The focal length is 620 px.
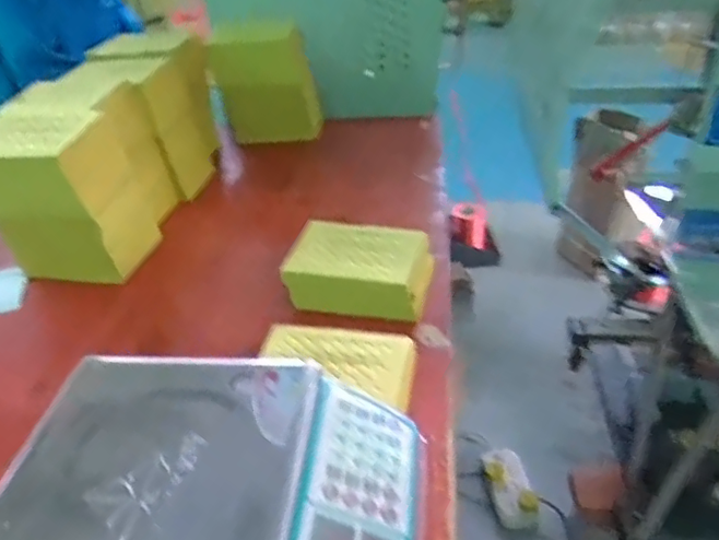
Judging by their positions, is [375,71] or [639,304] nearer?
[375,71]

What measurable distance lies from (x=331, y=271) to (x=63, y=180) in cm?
34.8

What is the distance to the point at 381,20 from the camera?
1.226 m

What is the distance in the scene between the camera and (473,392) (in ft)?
5.804

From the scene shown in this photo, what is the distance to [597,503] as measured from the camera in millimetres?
1304

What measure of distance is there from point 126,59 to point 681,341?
1.494 meters

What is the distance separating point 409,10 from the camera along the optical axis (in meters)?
1.181

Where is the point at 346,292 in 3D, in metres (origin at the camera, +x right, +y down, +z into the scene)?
(-0.015, 0.027, 0.750)

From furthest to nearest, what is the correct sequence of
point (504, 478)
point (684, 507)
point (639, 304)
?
point (639, 304)
point (504, 478)
point (684, 507)

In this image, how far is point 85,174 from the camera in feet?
2.556

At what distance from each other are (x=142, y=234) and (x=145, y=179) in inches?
3.56

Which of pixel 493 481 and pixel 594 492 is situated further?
pixel 493 481

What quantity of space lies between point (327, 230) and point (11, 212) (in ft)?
1.328

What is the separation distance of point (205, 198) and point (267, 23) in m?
0.512

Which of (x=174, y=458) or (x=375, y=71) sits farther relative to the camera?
(x=375, y=71)

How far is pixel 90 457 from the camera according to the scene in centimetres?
48.6

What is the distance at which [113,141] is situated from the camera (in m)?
0.841

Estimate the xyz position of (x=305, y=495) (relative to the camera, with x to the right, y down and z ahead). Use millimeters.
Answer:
(-41, 170, 469)

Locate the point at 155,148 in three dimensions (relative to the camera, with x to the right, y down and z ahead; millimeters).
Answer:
(-317, -189, 965)

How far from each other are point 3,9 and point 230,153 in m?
0.528

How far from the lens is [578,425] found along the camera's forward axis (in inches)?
67.66

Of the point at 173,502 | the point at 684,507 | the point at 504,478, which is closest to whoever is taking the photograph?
the point at 173,502

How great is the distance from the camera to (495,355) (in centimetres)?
189.8
